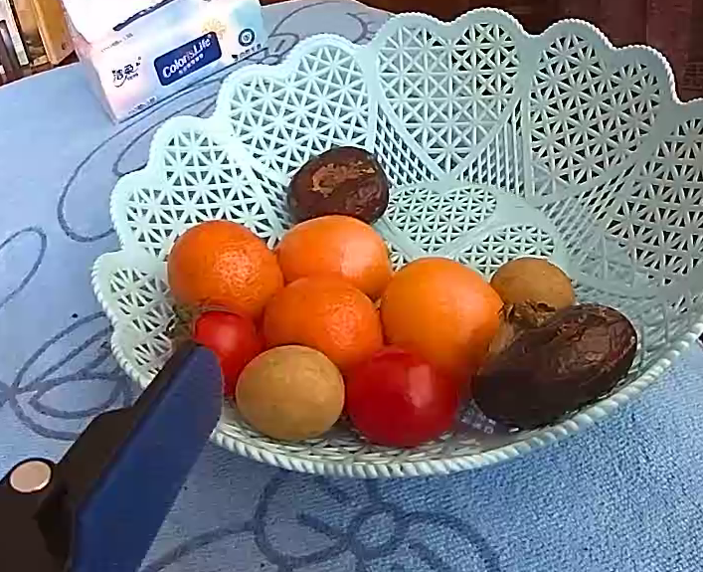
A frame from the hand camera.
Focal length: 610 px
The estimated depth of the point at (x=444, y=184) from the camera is 263 millimetres.
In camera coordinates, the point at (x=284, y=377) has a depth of 151 millimetres.
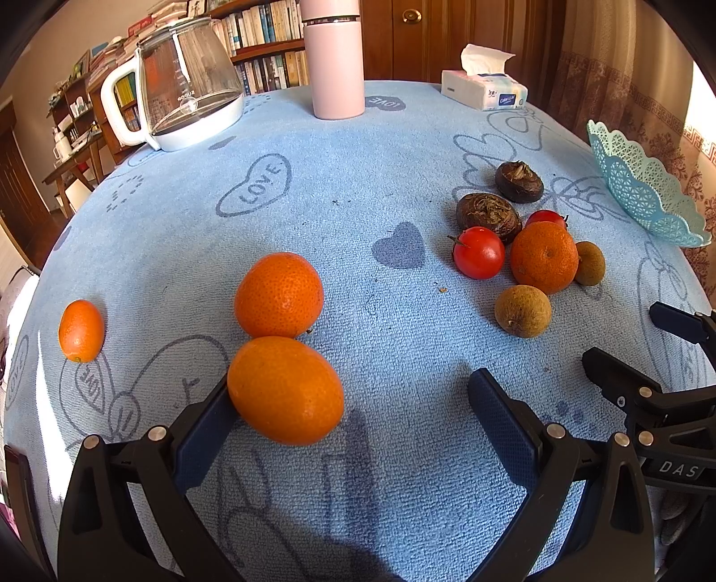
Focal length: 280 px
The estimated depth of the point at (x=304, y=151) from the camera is 222 millimetres.
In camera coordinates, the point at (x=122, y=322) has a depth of 128 millimetres.
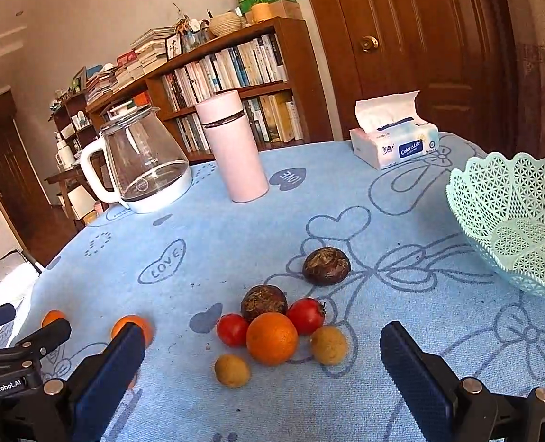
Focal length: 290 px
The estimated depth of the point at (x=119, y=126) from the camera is 448 millimetres.
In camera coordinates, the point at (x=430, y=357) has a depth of 77 millimetres.
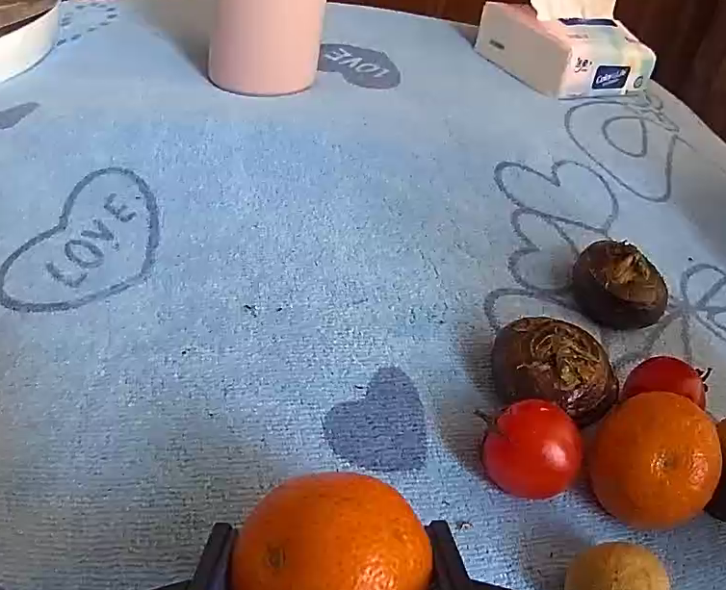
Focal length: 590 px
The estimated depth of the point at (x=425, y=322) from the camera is 202 millimetres.
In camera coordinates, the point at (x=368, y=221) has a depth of 240 millimetres.
